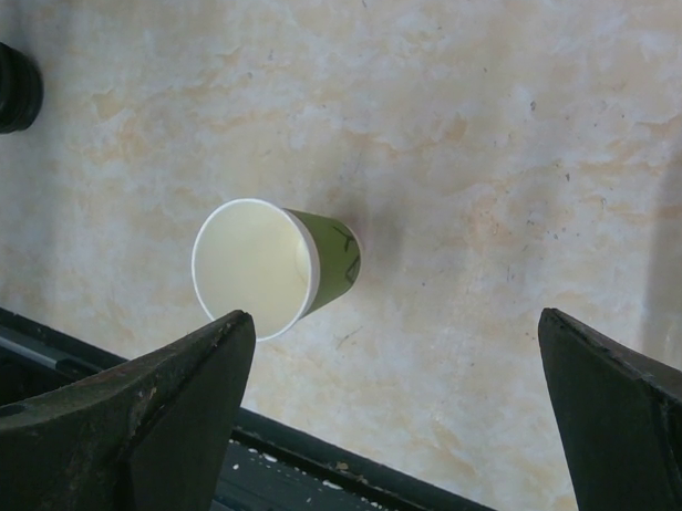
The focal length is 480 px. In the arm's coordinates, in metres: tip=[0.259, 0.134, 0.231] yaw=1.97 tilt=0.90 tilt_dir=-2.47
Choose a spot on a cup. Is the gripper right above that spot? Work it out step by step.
Cup: pixel (276, 254)
Where the gripper would land: (493, 276)
Gap right in the picture ≈ -0.165 m
Gap up in the picture ≈ 0.014 m
Picture right, in the arm's axes = (cos(yaw), sin(yaw)) = (cos(1.97), sin(1.97)) = (-0.389, 0.921)
Picture up, in the arm's axes = (-sin(yaw), cos(yaw)) = (-0.921, -0.389)
Move = gap right × picture right + gap up × picture up = -0.165 × (-0.389, 0.921) + 0.014 × (-0.921, -0.389) = (0.051, -0.157) m
Target = tip + move = (0.259, 0.134) + (0.051, -0.157) = (0.310, -0.023) m
Distance to move = √(0.051² + (-0.157)²) = 0.165 m
Lined up (within 0.02 m)? 0.165 ≥ 0.02, so no
